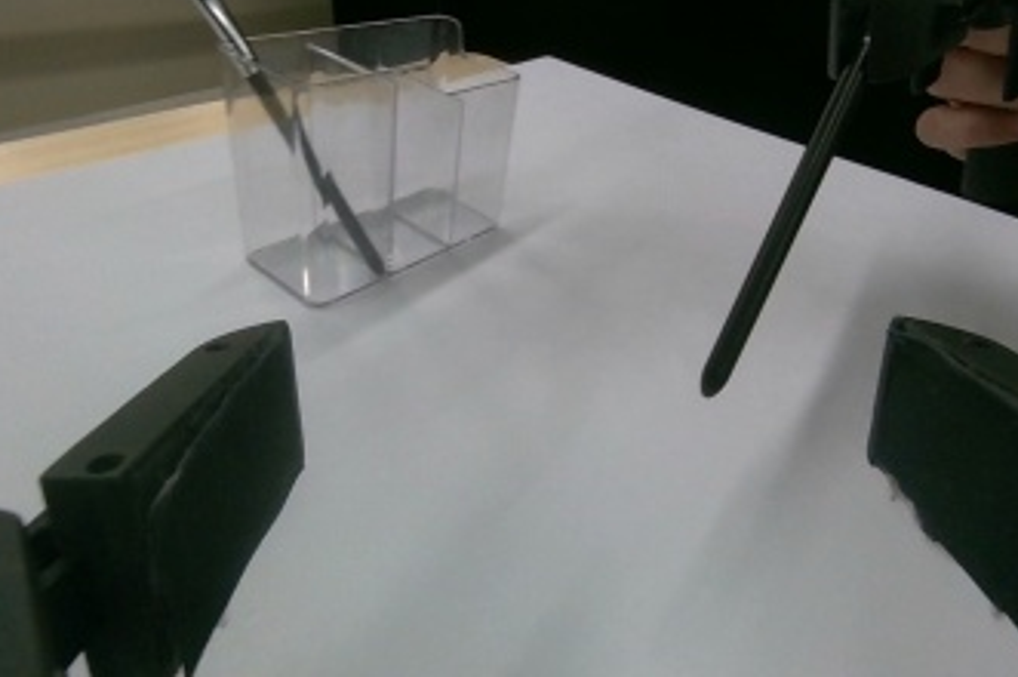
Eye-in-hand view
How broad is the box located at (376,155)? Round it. About 13 cm.
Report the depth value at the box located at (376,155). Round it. About 28 cm.
